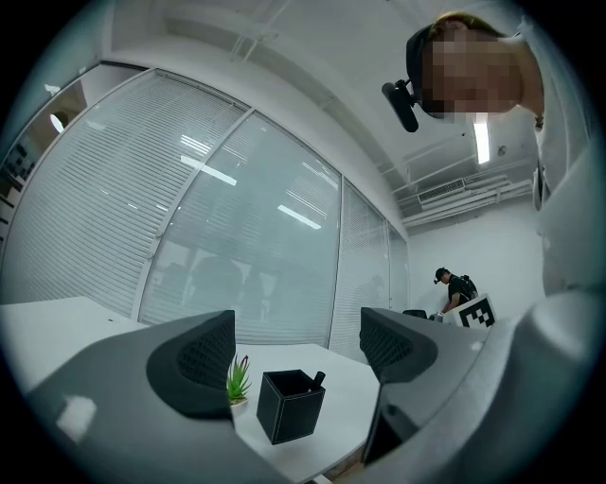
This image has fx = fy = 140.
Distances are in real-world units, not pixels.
Q1. Between pixel <185, 180> and pixel <331, 177>, how far is it?
A1. ~47.3 inches

Q2. How do pixel <374, 119> and pixel <185, 180> compare, which is closer to the camera?
A2. pixel <185, 180>

Q3. Tell me whether pixel <396, 305> is closer to the camera than pixel <331, 177>. Yes or no?
A3. no

